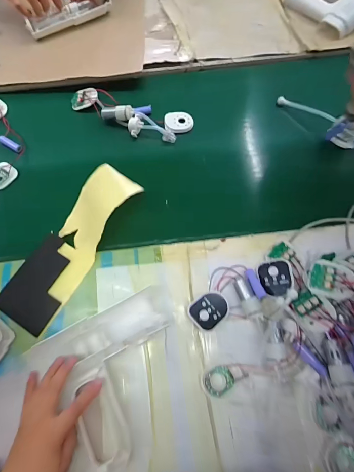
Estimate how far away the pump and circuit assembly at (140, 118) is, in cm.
57.6
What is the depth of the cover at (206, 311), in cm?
41.8
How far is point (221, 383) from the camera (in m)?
0.39
